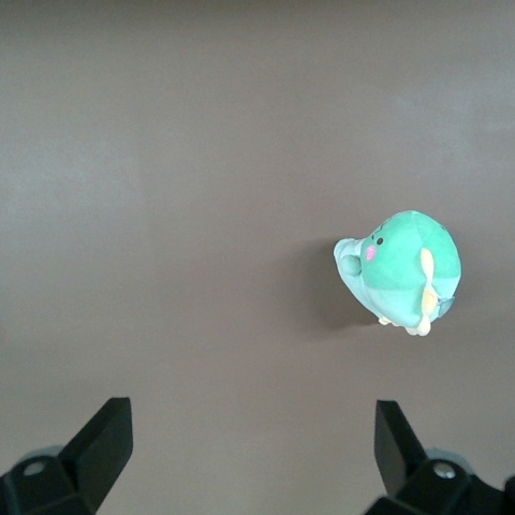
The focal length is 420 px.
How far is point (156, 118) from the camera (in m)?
0.555
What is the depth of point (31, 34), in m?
0.535
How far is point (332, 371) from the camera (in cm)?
61.0
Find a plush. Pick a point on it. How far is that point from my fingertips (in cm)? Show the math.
Where the fingertips would meet: pixel (257, 410), depth: about 16.4 cm
Plush: pixel (402, 270), depth: about 41.6 cm
Forward = object depth - fingertip depth = 41.6 - 16.4 = 25.2 cm
Right of the fingertips: about 12.9 cm
Down from the fingertips: about -4.8 cm
Total distance = sqrt(forward^2 + right^2 + down^2) = sqrt(25.2^2 + 12.9^2 + (-4.8)^2) = 28.7 cm
